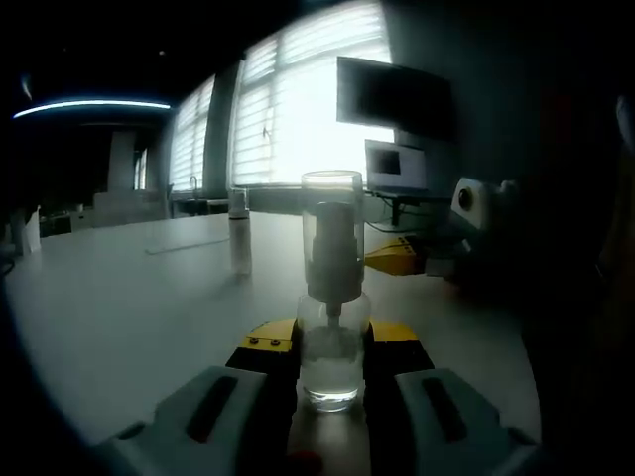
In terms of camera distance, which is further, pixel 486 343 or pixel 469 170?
pixel 469 170

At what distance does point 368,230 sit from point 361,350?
0.589 meters

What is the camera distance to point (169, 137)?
10.227 feet

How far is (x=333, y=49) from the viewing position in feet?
4.101

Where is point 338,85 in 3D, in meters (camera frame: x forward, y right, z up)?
(0.778, 0.066, 0.644)

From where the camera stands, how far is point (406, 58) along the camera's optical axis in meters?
0.934

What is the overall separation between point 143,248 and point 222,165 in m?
2.004

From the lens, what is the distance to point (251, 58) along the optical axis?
5.868ft

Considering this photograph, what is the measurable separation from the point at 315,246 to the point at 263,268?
0.258 metres

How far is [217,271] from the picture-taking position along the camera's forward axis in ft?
0.942

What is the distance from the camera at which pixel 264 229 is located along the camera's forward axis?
634 mm

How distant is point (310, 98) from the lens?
142.5 centimetres

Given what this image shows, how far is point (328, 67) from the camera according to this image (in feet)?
4.268

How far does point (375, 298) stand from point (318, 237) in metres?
0.176

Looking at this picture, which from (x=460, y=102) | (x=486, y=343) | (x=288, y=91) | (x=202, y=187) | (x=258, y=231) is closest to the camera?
(x=486, y=343)

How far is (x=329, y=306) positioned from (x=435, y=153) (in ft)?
3.603

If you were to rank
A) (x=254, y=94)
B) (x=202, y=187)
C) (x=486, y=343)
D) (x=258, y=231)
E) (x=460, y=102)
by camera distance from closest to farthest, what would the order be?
(x=486, y=343) < (x=258, y=231) < (x=460, y=102) < (x=254, y=94) < (x=202, y=187)

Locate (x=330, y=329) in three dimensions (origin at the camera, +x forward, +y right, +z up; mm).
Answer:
(79, 3, -40)

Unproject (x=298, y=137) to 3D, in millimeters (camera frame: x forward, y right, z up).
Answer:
(1524, -202, 725)

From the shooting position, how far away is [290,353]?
0.246 ft

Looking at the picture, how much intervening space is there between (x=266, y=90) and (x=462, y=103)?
172.2cm

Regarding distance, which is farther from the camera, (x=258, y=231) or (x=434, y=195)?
(x=434, y=195)
